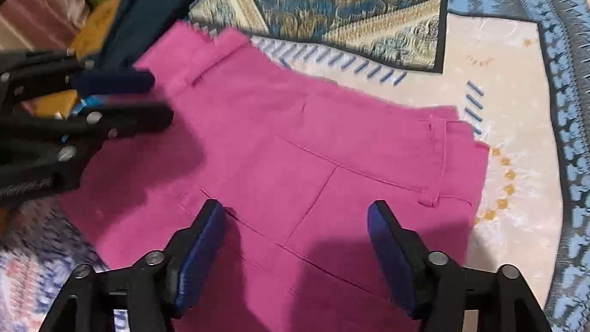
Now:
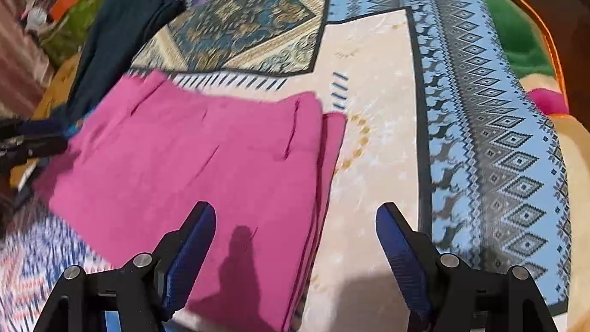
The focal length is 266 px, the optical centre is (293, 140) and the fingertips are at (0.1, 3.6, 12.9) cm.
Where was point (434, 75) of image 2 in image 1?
[567, 117]
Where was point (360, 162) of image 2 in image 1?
[506, 217]
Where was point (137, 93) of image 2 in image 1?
[203, 55]
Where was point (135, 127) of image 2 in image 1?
[202, 108]
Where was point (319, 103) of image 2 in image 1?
[469, 129]
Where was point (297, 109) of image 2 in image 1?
[447, 135]
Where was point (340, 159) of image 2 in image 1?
[482, 206]
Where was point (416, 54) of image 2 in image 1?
[551, 85]
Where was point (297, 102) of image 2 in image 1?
[446, 124]
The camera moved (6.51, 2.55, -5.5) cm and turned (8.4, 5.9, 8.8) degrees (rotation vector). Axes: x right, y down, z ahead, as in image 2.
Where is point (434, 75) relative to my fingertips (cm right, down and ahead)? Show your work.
Same point in image 1: (567, 117)
Lens distortion: too large to triangulate
Estimated depth ≈ 18.7 cm
Right of the camera ≈ 11.2 cm
Down from the camera ≈ -5.2 cm
Offset = (right, down, depth) − fingertips = (11.2, -5.2, 18.7) − (0.1, 3.6, 12.9) = (11.1, -8.8, 5.8) cm
Between the fingers? no
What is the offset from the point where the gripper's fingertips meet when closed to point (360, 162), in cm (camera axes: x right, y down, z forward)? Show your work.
Same point in image 1: (506, 217)
Lens distortion: too large to triangulate
Estimated depth ≈ 16.4 cm
Right of the camera = (x − centre x) × depth / focal length = (360 − 293) × 16.4 / 266 = 4.1 cm
Down from the camera = (y − centre y) × depth / focal length = (162 − 140) × 16.4 / 266 = 1.4 cm
Offset = (right, down, depth) − fingertips = (4.1, 1.4, 16.4) − (0.1, 3.6, 12.9) = (4.0, -2.2, 3.5) cm
Between the fingers? no
